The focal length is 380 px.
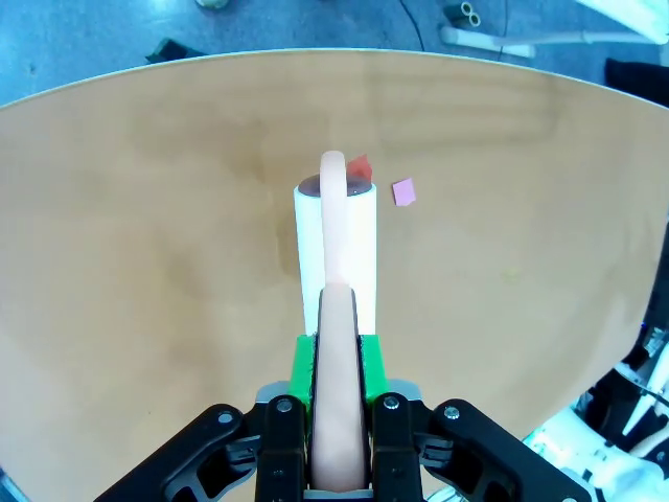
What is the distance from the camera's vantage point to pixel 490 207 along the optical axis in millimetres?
348

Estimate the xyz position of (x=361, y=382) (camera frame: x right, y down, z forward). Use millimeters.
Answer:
(9, 43, 125)

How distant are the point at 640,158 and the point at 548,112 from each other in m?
0.311

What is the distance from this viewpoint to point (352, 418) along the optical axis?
10.7 centimetres

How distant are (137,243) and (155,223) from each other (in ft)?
0.061

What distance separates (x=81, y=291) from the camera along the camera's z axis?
0.222 metres

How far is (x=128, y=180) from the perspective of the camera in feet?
0.708

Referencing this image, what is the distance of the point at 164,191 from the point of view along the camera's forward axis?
0.228 meters

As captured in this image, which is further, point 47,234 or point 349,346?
point 47,234

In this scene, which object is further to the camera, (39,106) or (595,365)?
(595,365)

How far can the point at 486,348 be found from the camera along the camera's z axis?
421 mm

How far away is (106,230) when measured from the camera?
219mm

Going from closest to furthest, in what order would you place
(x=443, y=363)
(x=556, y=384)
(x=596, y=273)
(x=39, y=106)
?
(x=39, y=106) < (x=443, y=363) < (x=596, y=273) < (x=556, y=384)

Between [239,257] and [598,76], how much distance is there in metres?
2.213

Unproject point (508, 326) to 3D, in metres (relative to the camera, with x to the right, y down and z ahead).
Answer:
(0.213, 0.085, 0.425)

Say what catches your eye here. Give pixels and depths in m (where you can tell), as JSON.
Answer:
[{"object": "small pink scrap", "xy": [405, 190], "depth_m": 0.302}, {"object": "roller", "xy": [335, 241], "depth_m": 0.163}, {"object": "red scrap", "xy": [361, 168]}]

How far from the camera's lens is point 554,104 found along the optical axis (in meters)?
0.346

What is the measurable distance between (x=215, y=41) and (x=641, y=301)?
125.3 centimetres
